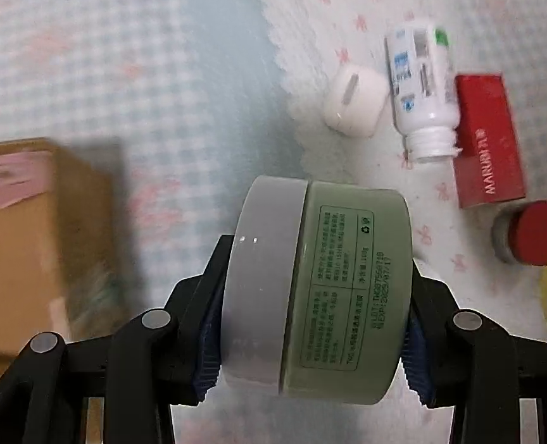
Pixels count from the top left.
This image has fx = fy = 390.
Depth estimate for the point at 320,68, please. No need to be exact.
0.29 m
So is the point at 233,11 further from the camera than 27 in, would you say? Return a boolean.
False
